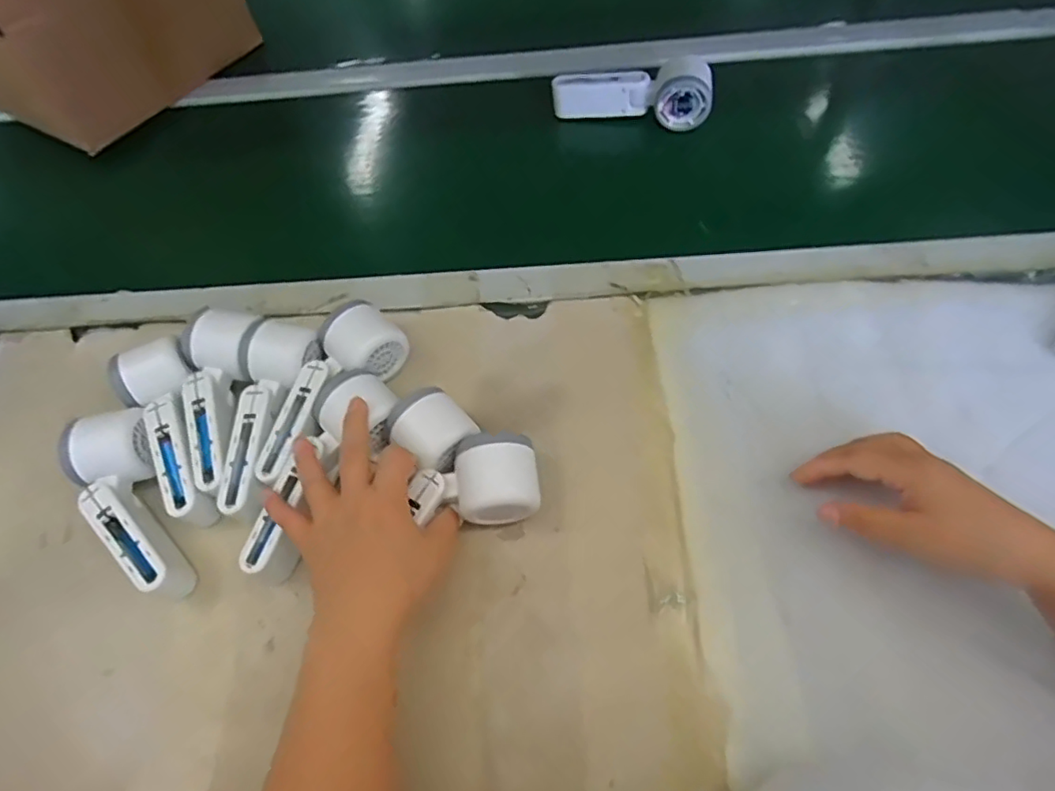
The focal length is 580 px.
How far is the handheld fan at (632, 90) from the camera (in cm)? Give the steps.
Endpoints: (554, 113), (712, 90)
Actual size ≈ 17.6 cm
Size in pixels = √((712 - 554)² + (113 - 90)²) = 160 px
Depth = focal length · actual size / size in pixels = 580 · 17.6 / 160 = 63.8 cm
